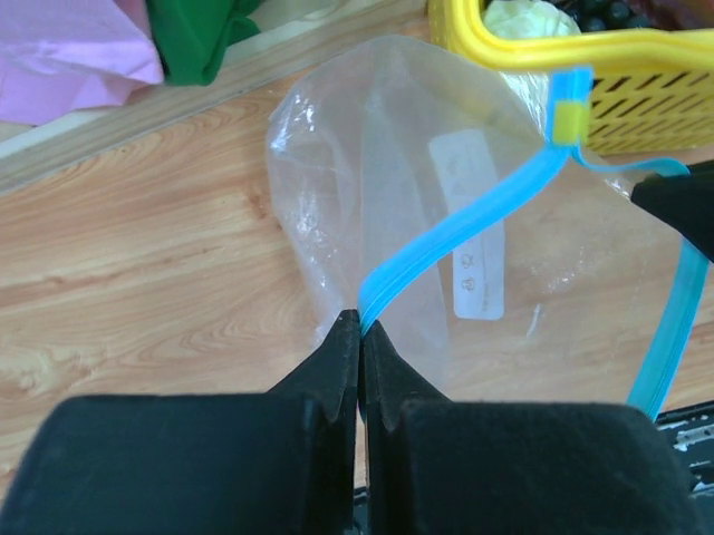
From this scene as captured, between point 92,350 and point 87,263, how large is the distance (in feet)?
0.281

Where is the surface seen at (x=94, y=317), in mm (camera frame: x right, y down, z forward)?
(-264, 45, 423)

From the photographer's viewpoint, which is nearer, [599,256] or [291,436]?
[291,436]

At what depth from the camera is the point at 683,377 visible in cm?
40.4

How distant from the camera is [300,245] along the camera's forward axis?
0.425m

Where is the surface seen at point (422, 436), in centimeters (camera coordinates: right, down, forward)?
(0.5, 1.3, 3.4)

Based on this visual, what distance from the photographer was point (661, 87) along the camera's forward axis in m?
0.254

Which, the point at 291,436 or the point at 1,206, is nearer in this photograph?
the point at 291,436

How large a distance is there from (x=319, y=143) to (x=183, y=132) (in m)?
0.140

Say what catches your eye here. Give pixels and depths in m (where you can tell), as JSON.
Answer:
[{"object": "bag", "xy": [368, 167], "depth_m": 0.423}, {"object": "zipper", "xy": [469, 229]}]

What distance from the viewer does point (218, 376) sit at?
1.359ft

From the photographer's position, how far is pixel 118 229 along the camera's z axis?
431 millimetres

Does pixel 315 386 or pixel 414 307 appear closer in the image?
pixel 315 386

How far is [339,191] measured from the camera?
42.9 centimetres

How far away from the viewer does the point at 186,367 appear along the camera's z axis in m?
0.416

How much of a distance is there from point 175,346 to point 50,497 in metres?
0.424

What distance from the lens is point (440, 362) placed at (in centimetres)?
41.0

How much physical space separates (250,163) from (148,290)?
16.0 centimetres
